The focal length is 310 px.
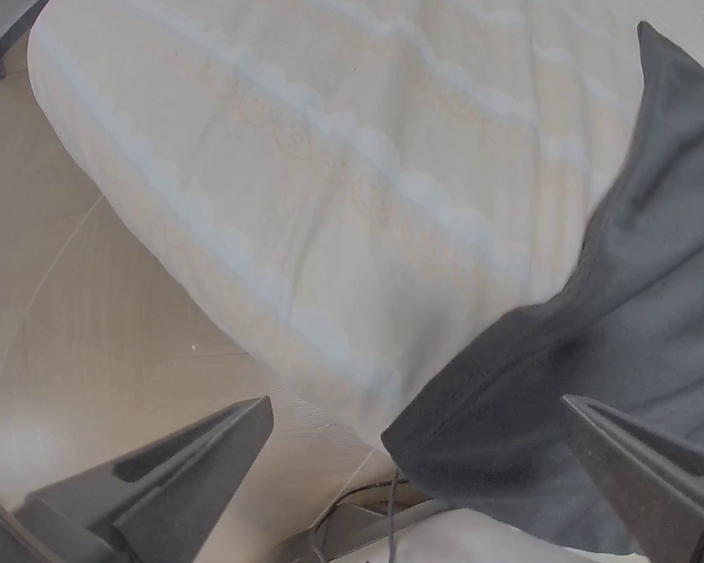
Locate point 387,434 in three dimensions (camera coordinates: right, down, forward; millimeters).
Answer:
(14, 66, 128)

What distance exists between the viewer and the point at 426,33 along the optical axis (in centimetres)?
15.1

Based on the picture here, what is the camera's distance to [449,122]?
14.1cm

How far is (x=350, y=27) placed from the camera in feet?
0.51

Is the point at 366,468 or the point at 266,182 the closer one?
the point at 266,182

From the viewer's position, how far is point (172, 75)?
0.505 feet

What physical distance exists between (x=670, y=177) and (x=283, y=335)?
24.7 centimetres

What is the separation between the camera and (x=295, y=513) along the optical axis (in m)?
0.51

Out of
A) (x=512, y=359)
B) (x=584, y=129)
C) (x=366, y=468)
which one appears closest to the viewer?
(x=512, y=359)

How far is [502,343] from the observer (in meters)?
0.12

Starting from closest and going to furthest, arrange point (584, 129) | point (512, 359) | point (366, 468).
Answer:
point (512, 359), point (584, 129), point (366, 468)

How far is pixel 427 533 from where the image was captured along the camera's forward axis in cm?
27.8

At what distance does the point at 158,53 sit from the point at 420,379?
245 mm

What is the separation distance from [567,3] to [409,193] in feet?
0.83

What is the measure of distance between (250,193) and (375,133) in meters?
0.07

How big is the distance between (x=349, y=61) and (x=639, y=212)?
18.6cm

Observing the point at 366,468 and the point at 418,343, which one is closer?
the point at 418,343

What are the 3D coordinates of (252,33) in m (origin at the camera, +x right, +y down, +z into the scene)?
(-0.069, -0.150, 0.157)

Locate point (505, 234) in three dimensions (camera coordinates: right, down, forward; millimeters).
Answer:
(70, -21, 129)

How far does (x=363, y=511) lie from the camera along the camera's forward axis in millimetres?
393

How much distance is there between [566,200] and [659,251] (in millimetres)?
60

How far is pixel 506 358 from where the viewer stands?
11.7 centimetres
